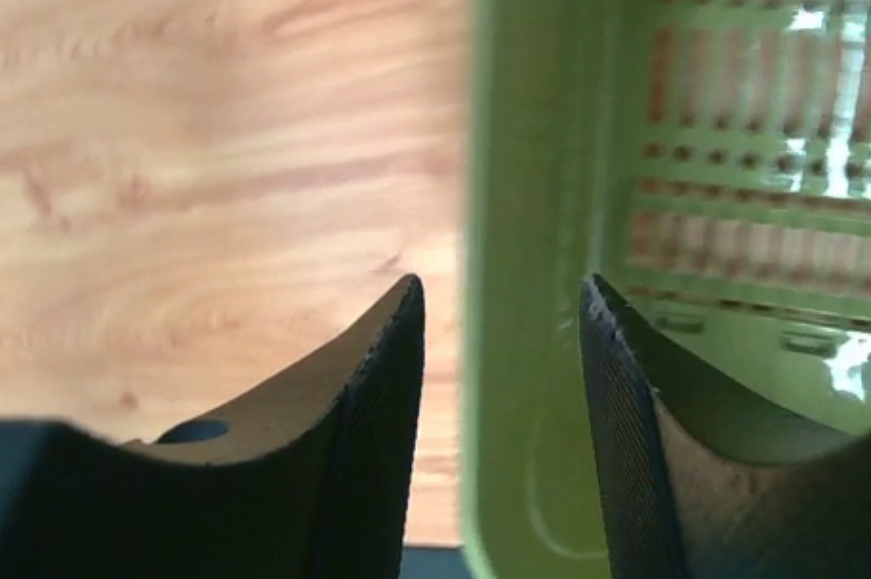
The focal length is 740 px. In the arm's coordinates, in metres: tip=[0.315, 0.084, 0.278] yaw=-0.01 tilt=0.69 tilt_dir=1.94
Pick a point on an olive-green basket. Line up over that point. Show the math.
Olive-green basket: pixel (803, 46)
Where the gripper would land: (650, 126)
Offset right in the image ≈ 0.070 m
Offset up in the image ≈ 0.041 m
Image right, in the arm's axes = (cos(yaw), sin(yaw)) = (cos(-0.01), sin(-0.01)) = (1.000, -0.010)
Image up, in the arm's axes = (-sin(yaw), cos(yaw)) = (0.010, 1.000)
Move = offset right × image right + offset up × image up = 0.070 × (1.000, -0.010) + 0.041 × (0.010, 1.000) = (0.070, 0.040) m
Target = tip + move = (0.315, 0.084) + (0.070, 0.040) = (0.385, 0.124) m
Length of the move = √(0.070² + 0.040²) = 0.081 m
Lined up before moving (within 0.02 m)? 0.081 ≥ 0.02, so no
